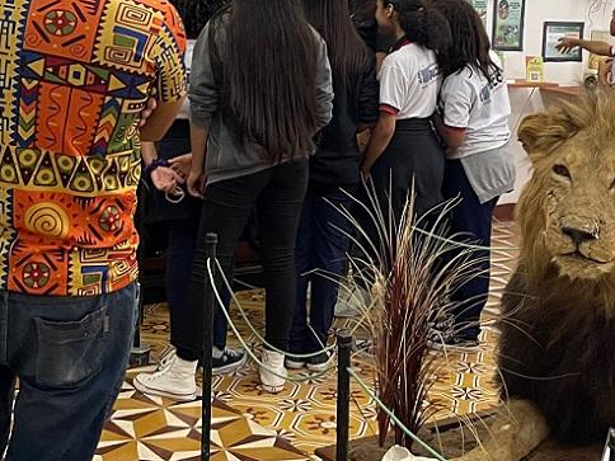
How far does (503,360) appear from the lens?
10.6ft

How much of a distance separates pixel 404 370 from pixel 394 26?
2604mm

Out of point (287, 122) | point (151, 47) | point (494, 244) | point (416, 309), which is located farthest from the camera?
point (494, 244)

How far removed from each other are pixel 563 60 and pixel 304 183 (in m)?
4.18

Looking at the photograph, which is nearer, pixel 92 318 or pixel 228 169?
pixel 92 318

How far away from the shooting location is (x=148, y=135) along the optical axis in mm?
2633

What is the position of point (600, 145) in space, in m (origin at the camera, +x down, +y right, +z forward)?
(-0.20, 0.68, 2.91)

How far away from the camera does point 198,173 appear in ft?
14.9

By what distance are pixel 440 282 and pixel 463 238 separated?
79.8 inches

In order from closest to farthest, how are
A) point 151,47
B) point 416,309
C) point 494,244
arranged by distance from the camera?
point 151,47, point 416,309, point 494,244

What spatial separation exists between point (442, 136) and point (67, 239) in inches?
113

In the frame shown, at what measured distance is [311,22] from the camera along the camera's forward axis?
477 centimetres

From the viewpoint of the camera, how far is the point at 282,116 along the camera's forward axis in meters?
4.36

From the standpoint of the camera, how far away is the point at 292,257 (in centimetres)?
476

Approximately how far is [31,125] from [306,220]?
2.84 m

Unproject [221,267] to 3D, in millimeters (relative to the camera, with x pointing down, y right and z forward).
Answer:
(127, -301, 4463)

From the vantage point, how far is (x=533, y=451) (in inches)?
125

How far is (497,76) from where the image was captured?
5163 mm

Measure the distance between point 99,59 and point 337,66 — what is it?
2.60 meters

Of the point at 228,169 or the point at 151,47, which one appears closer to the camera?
the point at 151,47

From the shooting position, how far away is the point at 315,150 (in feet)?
15.7

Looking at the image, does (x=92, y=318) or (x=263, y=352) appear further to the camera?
(x=263, y=352)

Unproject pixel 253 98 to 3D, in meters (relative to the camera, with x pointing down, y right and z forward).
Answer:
(-0.45, -0.19, 4.31)
